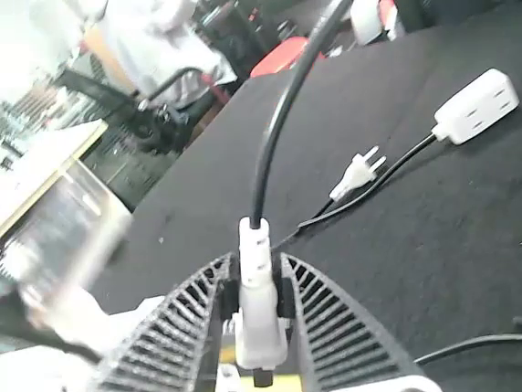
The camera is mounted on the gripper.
Could you tell me the width of the white plug located at (489, 98)?
3.4 centimetres.
Depth to the white plug located at (489, 98), please.
29.3 centimetres.
